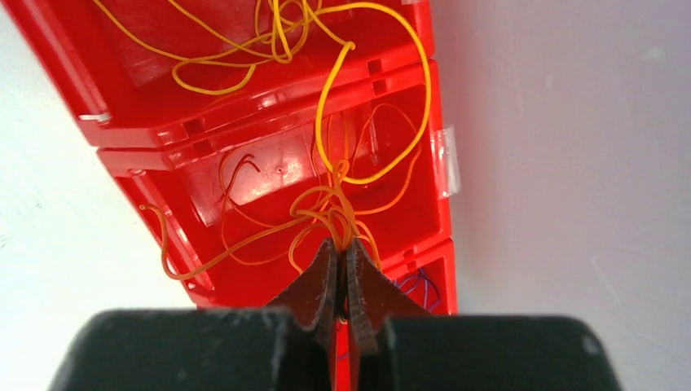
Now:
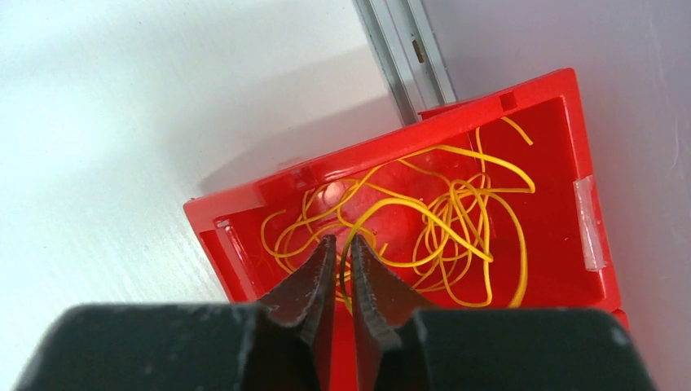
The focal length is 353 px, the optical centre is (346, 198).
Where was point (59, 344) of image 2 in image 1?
on the gripper
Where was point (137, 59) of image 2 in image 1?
out of view
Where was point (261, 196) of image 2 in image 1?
moved
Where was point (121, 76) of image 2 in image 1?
out of view
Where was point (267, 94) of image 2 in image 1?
out of view
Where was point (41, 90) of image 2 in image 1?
out of view
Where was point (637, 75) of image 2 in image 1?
out of view
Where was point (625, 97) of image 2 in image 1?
out of view
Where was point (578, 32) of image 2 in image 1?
out of view
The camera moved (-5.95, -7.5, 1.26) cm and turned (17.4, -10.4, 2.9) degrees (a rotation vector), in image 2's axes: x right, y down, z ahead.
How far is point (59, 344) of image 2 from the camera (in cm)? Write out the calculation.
In image 1: it moves with the camera, so can't triangulate
Depth ≈ 3.1 cm
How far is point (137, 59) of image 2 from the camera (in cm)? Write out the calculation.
In image 1: out of view, so can't triangulate
Depth ≈ 18.0 cm
